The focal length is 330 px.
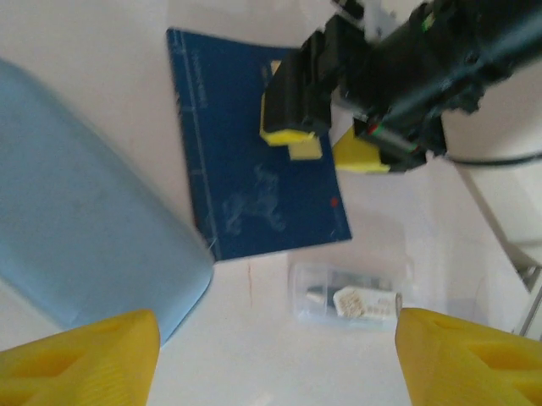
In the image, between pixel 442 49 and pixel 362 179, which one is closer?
pixel 442 49

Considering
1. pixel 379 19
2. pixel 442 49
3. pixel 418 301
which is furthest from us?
pixel 418 301

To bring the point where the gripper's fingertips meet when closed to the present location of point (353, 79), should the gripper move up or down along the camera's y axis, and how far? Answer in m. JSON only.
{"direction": "up", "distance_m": 0.104}

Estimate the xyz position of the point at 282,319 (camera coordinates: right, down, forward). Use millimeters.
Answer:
(8, 86, 240)

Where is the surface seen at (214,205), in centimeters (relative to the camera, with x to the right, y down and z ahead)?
(-4.0, 0.3, 23.2)

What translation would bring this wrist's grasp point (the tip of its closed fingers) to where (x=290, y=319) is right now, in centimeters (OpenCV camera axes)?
(1.2, 5.2, 15.0)

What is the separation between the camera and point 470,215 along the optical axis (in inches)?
15.57

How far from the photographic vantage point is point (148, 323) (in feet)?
0.290

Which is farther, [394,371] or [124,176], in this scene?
[394,371]

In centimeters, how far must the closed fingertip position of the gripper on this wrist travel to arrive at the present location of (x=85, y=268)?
11.8

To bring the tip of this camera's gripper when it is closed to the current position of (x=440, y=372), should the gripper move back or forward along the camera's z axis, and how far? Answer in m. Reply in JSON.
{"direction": "back", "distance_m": 0.023}

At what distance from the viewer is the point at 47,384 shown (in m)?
0.058

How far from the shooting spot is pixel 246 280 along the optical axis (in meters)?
0.236

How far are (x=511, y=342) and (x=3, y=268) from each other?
7.47 inches

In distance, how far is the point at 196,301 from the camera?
20.2 cm

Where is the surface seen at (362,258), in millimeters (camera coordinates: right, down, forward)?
(80, 51, 293)

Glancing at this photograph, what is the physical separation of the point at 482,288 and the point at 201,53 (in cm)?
37.5

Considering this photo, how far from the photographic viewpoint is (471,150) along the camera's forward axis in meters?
0.454

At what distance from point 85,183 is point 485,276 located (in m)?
0.408

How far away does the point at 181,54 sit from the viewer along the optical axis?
0.255 metres

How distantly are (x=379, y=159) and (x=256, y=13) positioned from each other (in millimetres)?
189

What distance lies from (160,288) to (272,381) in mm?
105

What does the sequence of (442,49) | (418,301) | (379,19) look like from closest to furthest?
1. (442,49)
2. (379,19)
3. (418,301)

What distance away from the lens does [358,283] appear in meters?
0.270

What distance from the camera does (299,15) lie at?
34.7 cm

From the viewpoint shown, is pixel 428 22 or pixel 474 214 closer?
pixel 428 22

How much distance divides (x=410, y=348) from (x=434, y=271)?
282mm
